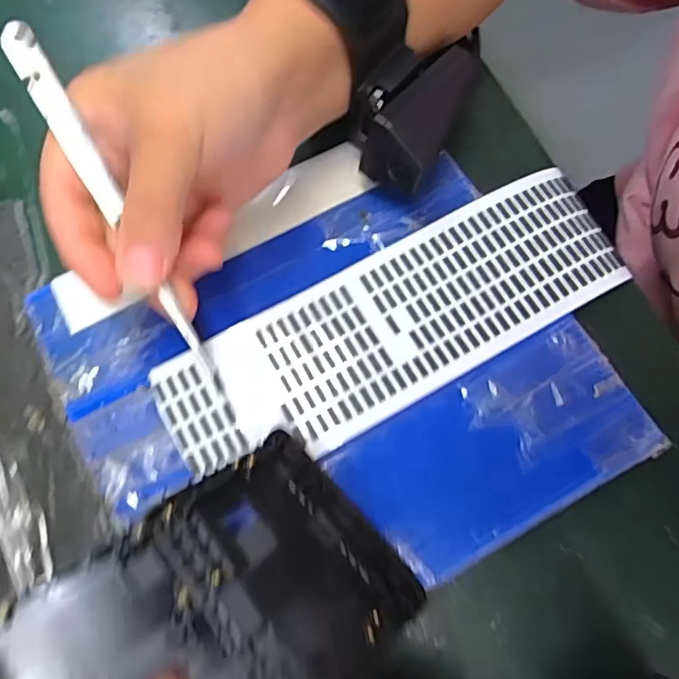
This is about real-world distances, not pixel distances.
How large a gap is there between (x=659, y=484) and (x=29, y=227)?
303mm

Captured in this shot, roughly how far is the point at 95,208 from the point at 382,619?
0.542 ft

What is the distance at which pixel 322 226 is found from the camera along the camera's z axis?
25.2cm

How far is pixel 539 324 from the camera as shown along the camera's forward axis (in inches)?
9.08

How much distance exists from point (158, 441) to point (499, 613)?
0.481 feet

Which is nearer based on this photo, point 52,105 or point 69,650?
point 69,650

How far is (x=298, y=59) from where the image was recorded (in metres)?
0.200

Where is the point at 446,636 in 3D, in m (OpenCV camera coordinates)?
(0.040, 0.111, 0.203)

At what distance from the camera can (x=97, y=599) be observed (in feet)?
0.505

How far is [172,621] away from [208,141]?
0.493 ft

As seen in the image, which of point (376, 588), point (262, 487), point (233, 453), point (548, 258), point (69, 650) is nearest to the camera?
point (69, 650)

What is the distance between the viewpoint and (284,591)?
161 mm

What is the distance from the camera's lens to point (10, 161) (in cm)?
27.3

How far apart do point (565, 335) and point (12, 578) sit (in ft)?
0.788

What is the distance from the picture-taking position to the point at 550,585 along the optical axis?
0.206m

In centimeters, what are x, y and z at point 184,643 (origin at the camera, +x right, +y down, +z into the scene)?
(-4.3, 8.4, 14.9)

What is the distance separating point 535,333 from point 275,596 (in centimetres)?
14.6

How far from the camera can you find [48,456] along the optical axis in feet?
0.741

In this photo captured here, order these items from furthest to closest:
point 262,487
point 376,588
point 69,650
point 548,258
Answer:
point 548,258, point 262,487, point 376,588, point 69,650

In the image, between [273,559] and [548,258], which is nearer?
[273,559]

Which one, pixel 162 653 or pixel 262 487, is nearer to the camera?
pixel 162 653

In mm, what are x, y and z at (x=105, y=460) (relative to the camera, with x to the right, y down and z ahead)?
(-92, 48, 215)

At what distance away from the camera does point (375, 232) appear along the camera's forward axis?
0.819 feet
